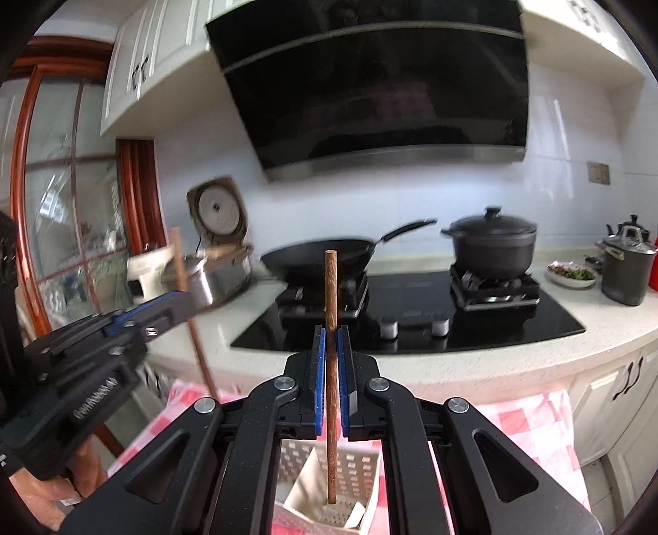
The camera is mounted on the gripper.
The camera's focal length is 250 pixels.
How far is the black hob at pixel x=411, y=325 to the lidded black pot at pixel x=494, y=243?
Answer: around 252 mm
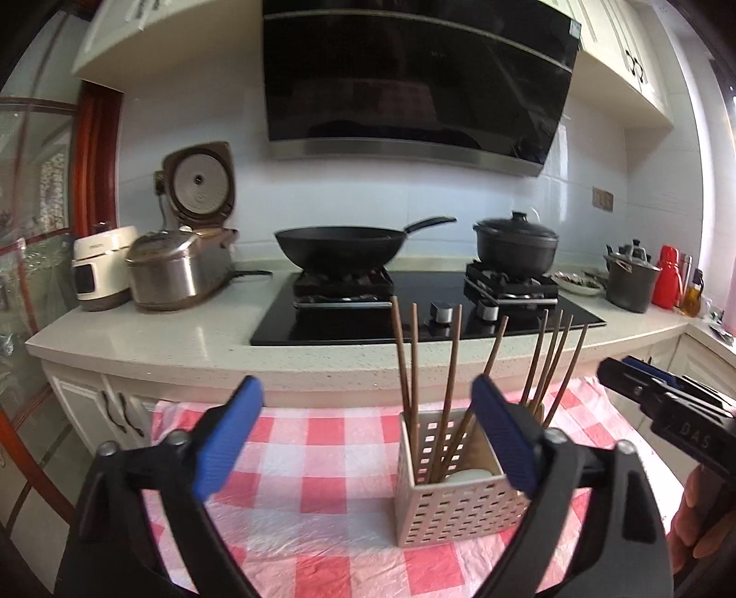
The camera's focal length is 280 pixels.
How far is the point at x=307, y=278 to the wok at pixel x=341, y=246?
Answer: around 120 mm
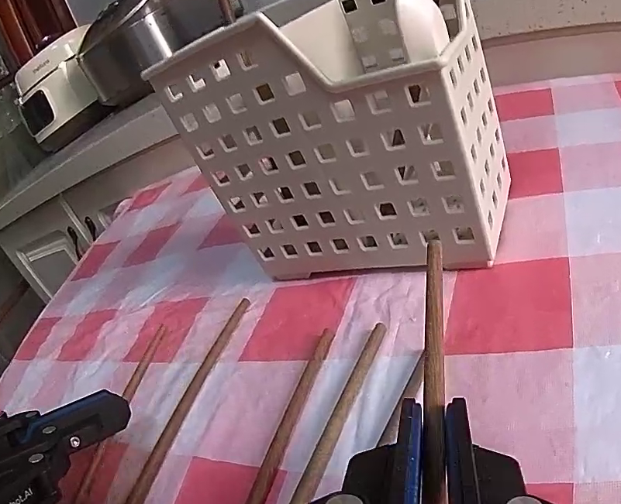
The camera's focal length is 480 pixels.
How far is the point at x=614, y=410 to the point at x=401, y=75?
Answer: around 146 mm
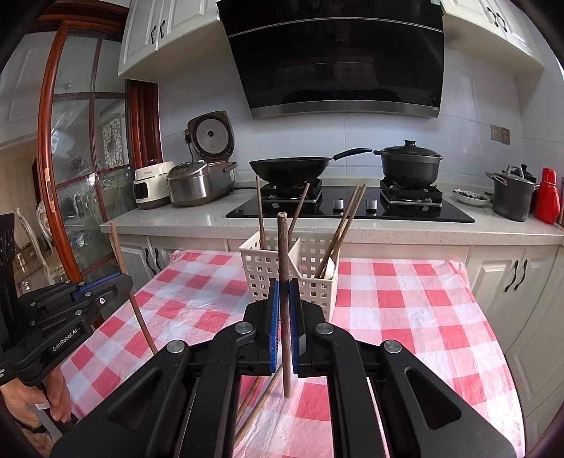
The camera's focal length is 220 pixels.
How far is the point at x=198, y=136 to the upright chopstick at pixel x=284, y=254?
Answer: around 1142 mm
